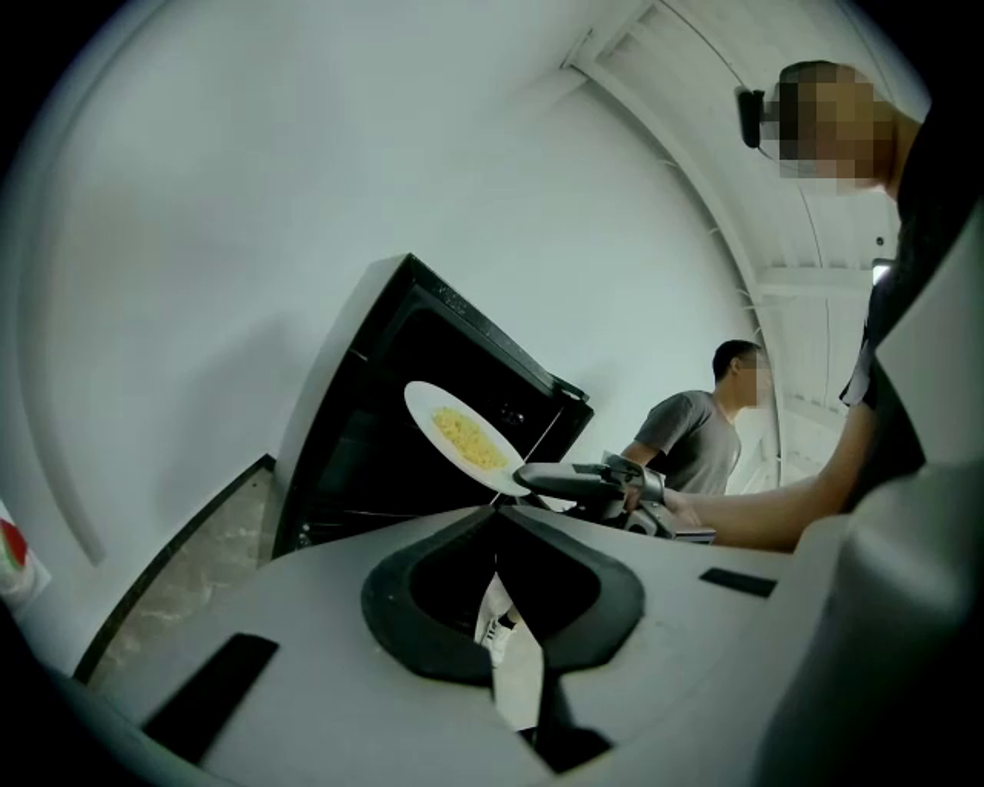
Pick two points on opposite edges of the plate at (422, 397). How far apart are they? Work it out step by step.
Actual size ≈ 15.0 cm
Edge pixels: (410, 383), (523, 496)
Apparent size = sqrt((523 - 410)^2 + (496 - 383)^2) = 160 px
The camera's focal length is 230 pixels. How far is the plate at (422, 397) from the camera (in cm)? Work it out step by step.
Distance = focal length * actual size / apparent size = 230 * 15.0 / 160 = 21.6 cm
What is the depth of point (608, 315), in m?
1.08
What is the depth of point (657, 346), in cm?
120.8
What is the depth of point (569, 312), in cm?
103.1
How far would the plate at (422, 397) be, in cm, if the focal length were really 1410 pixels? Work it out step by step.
Distance = focal length * actual size / apparent size = 1410 * 15.0 / 160 = 132.2 cm
